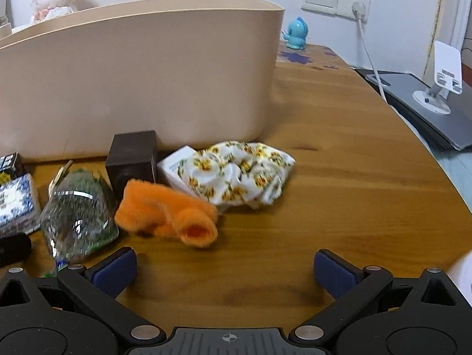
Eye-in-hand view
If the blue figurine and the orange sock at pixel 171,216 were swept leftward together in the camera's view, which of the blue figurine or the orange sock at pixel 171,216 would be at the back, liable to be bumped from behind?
the blue figurine
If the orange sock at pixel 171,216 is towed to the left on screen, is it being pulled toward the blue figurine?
no
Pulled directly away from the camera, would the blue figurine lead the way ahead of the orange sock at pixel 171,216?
yes
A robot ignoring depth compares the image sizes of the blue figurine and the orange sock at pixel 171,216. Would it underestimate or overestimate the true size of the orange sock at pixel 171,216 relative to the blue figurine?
overestimate
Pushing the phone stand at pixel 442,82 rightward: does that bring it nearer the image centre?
no
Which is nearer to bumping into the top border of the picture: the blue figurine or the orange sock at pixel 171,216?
the blue figurine
